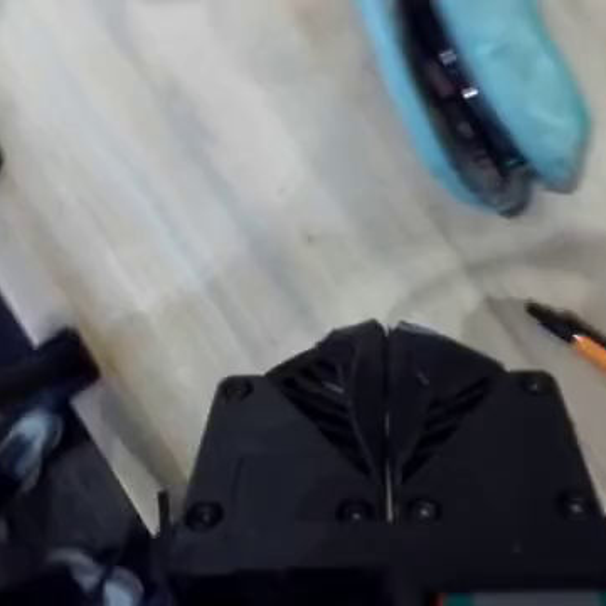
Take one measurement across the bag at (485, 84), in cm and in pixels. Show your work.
Physical size ~ 7.7 cm
Edge pixels: (405, 124), (557, 50)
Size in the image = sqrt((557 - 405)**2 + (124 - 50)**2) = 169 px
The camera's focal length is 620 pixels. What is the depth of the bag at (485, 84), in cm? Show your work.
Distance from the camera = focal length * physical size / size in the image = 620 * 7.7 / 169 = 28.2 cm
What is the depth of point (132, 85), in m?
0.424
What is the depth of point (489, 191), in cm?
32.2
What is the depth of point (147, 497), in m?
0.467
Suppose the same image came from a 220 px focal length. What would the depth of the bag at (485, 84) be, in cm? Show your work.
Distance from the camera = focal length * physical size / size in the image = 220 * 7.7 / 169 = 10.0 cm
